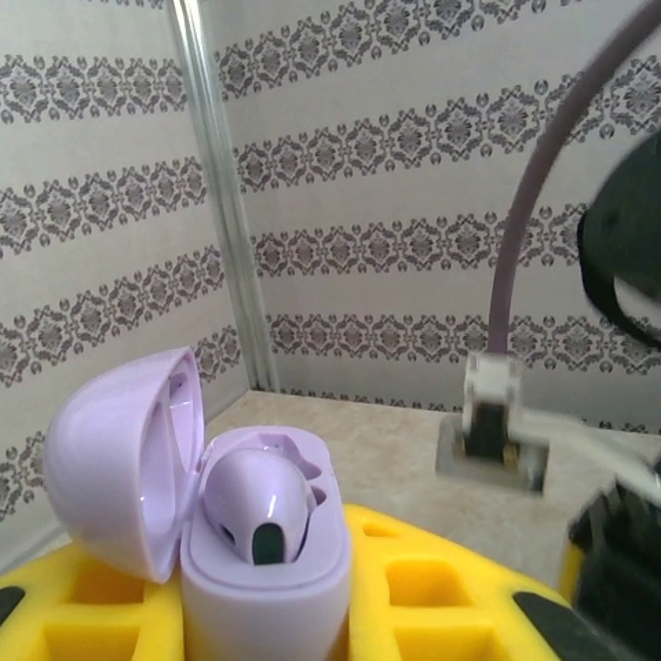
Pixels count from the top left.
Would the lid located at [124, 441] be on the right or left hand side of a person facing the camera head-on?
right

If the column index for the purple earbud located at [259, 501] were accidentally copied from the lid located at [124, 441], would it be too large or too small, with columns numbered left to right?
too small

